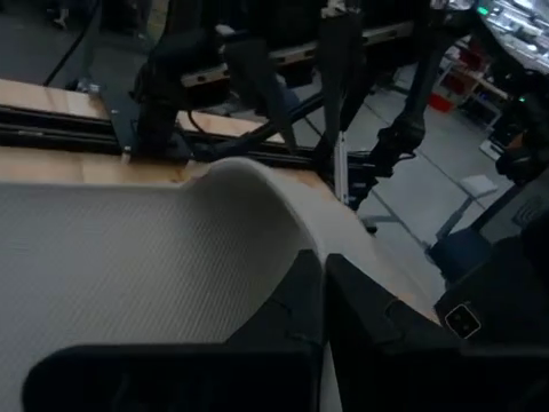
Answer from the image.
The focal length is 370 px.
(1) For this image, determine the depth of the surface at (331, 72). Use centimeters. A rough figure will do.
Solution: 25
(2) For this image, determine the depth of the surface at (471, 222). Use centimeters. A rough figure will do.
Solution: 181
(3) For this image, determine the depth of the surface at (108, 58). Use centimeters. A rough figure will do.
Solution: 224
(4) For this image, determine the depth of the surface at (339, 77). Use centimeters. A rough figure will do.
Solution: 25
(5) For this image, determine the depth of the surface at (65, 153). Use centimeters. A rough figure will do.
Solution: 54
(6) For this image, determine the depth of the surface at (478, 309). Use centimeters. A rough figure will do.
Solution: 58
